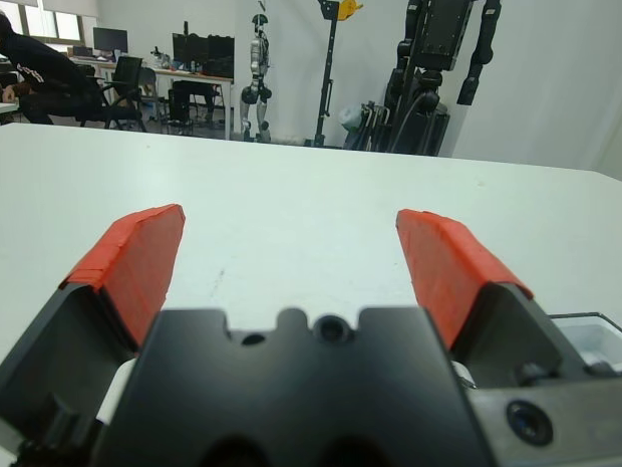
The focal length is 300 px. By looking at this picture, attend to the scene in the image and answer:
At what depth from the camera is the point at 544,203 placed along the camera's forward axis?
1.710 feet

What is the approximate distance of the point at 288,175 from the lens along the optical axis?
0.498 metres

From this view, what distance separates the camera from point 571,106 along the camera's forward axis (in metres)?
2.975

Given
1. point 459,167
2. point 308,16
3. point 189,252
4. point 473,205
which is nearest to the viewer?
point 189,252

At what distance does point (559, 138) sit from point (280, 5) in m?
3.221

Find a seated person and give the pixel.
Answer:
(30, 74)

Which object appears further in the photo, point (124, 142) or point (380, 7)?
point (380, 7)

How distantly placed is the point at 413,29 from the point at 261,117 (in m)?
2.133

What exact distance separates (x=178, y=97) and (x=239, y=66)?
0.915m

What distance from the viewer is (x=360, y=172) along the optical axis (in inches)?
22.03

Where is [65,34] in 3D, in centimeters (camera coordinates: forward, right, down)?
(382.4, -328.1, -266.8)

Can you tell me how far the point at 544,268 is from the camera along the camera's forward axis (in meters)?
0.319

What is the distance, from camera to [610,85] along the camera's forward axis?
287.8cm

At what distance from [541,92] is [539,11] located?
0.682 meters

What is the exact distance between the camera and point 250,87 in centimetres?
373.9

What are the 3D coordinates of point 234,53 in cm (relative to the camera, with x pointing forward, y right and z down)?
(376.8, -95.9, -223.7)

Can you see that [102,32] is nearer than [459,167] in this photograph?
No

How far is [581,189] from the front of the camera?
24.97 inches
